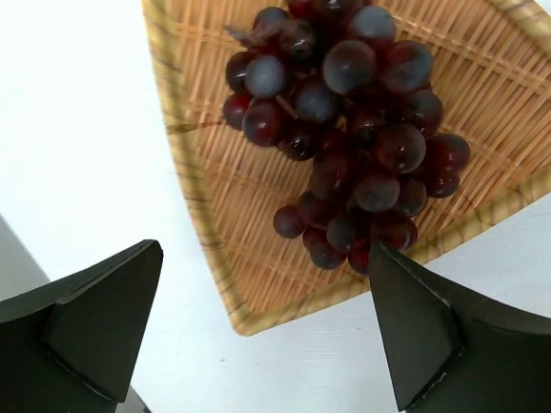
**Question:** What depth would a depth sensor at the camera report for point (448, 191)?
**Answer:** 7.4 inches

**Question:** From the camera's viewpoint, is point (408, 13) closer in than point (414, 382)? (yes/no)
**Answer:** no

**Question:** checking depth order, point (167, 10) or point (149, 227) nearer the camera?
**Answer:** point (167, 10)

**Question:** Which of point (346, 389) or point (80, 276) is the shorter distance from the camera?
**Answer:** point (80, 276)

